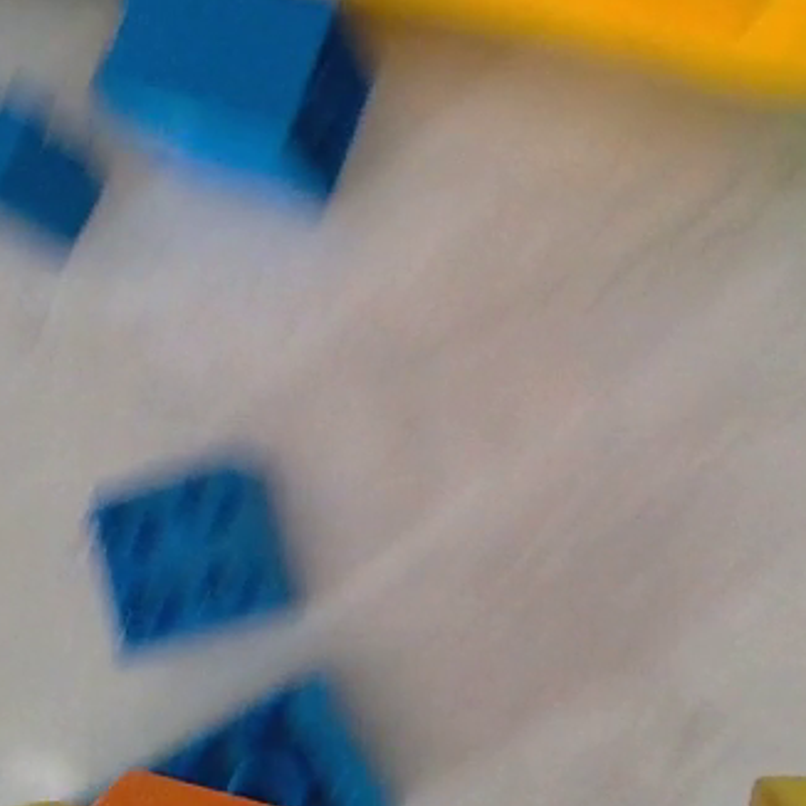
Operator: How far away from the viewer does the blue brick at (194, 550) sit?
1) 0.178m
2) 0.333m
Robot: 1
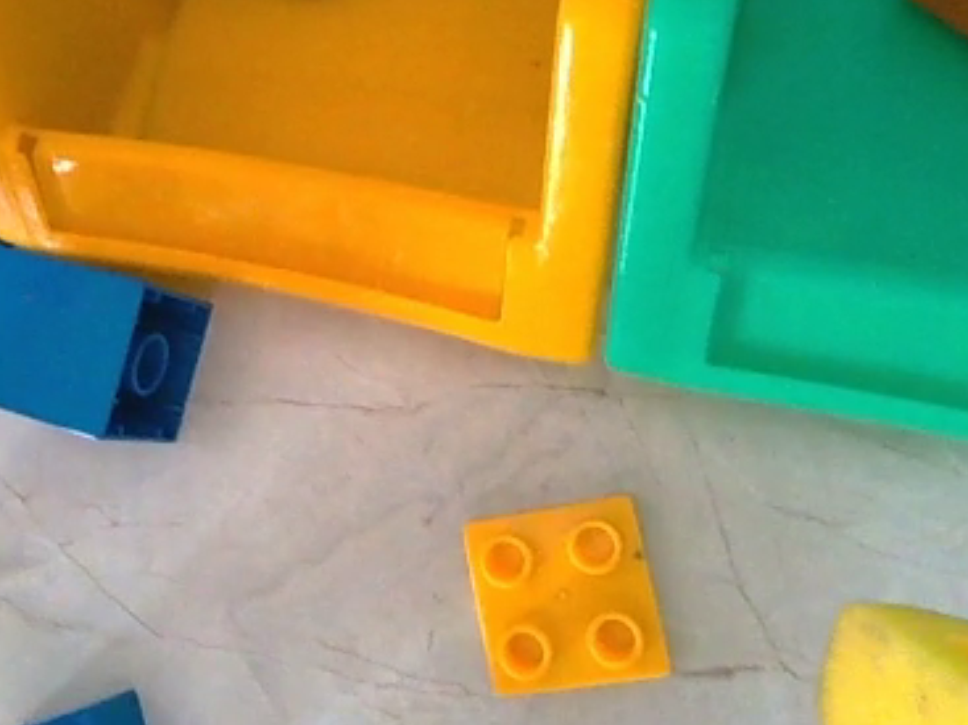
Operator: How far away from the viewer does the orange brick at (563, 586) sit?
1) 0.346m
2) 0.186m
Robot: 2
